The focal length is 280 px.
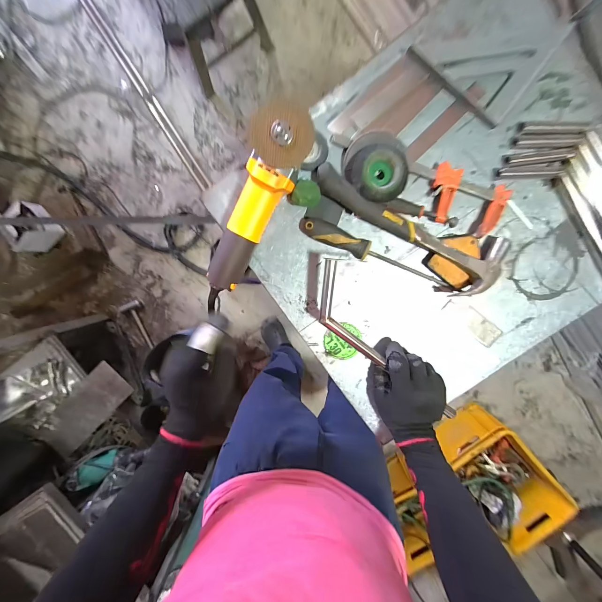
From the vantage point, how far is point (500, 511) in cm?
134.4

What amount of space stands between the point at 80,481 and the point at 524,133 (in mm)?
1511

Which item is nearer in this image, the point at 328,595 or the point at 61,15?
the point at 328,595

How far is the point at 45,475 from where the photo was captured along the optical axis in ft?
3.412

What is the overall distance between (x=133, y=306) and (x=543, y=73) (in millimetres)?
1547

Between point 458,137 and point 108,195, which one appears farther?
point 108,195

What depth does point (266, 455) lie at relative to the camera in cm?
53.0

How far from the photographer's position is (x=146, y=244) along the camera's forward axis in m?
1.342

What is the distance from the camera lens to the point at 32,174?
134.2 cm

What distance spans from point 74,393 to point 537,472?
2.074 m

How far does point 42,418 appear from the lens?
3.392 feet

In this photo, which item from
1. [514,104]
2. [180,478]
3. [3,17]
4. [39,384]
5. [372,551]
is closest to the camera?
[372,551]

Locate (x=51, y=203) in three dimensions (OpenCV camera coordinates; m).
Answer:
(-1.109, -0.434, 1.261)

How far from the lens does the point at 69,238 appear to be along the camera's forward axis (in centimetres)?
125.1

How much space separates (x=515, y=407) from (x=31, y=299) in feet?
8.315

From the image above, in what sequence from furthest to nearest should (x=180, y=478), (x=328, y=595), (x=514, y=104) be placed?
(x=514, y=104) > (x=180, y=478) > (x=328, y=595)

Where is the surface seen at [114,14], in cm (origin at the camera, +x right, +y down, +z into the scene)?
(-81.3, -124.7, 123.5)

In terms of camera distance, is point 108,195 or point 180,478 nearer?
point 180,478

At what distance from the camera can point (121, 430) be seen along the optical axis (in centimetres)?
106.3

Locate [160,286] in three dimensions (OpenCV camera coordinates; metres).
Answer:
(-0.698, -0.073, 1.406)

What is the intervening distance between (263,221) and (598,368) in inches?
74.11

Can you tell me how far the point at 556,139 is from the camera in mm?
444

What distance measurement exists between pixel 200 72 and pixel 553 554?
3.032 meters
